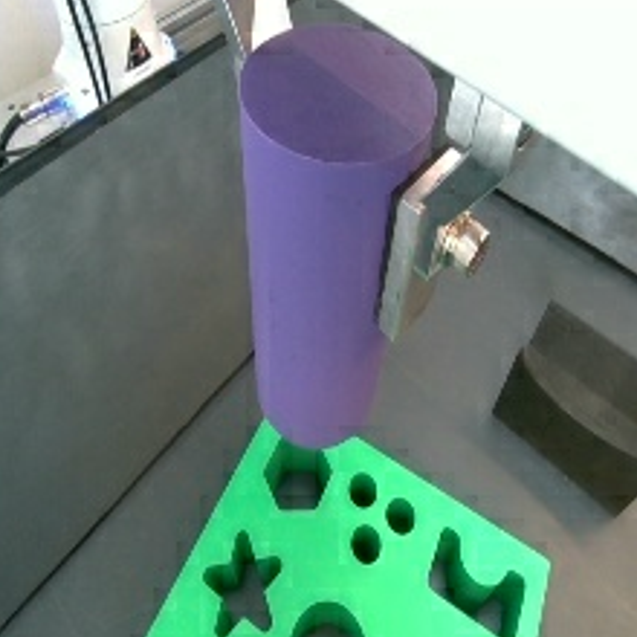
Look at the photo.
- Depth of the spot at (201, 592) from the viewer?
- Roughly 31.2 centimeters.
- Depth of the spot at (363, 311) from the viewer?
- Roughly 15.1 centimeters.
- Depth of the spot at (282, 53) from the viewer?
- Roughly 13.8 centimeters.
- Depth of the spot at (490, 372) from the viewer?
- Roughly 46.3 centimeters.
